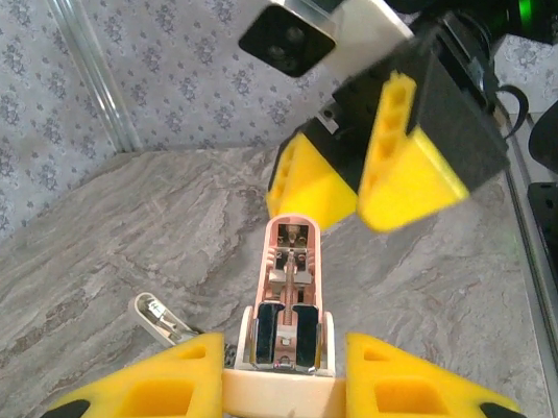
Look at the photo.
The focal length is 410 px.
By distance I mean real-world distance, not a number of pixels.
Estimate the distance that separates point column 75, row 338 and point column 4, row 63.
Answer: Around 495 millimeters, point to point.
How far off is point column 284, row 22 from whoever took this picture?
Answer: About 195 millimeters from the camera.
distance camera point column 75, row 338
Answer: It's about 433 millimeters away.
Checking: how far is point column 388, row 173 from my camera right now?
Answer: Its depth is about 154 millimeters.
Can you tell if point column 170, row 119 is more than 2000 millimeters away from the camera? Yes or no?
Answer: no
Okay, point column 341, row 182 versus point column 115, row 204: which one's closer to the camera?
Answer: It looks like point column 341, row 182 is nearer.
Depth reading at point column 4, row 63?
Answer: Looks like 657 millimeters.
